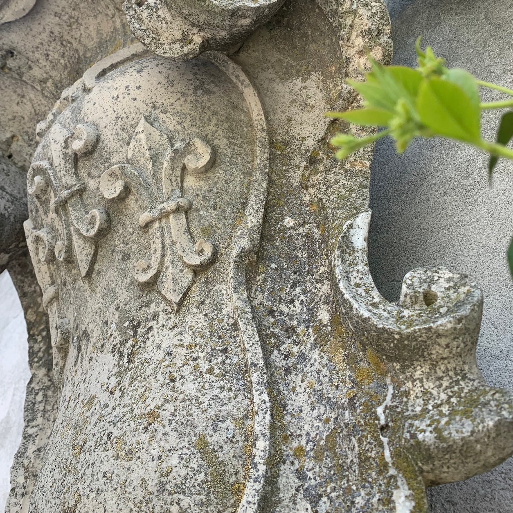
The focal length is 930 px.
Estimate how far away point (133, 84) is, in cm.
104.4
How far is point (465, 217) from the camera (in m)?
0.986
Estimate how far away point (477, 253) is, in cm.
96.3
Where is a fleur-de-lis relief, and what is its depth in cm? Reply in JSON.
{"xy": [163, 206], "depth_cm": 96.2}
